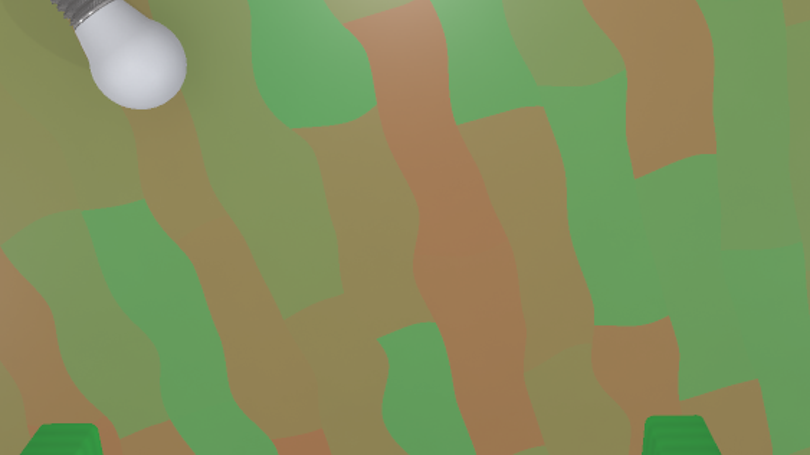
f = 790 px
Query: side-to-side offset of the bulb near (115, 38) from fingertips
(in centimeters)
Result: Just about 8.4 centimeters left.
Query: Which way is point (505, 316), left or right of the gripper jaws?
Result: Right, no doubt.
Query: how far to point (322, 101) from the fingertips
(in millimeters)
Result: Point (322, 101) is 163 millimeters away.
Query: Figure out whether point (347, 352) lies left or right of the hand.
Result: Pretty sure it's left.
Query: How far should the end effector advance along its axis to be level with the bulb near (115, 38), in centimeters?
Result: It's 13.6 centimeters.
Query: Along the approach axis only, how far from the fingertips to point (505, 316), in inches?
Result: 6.3 inches.
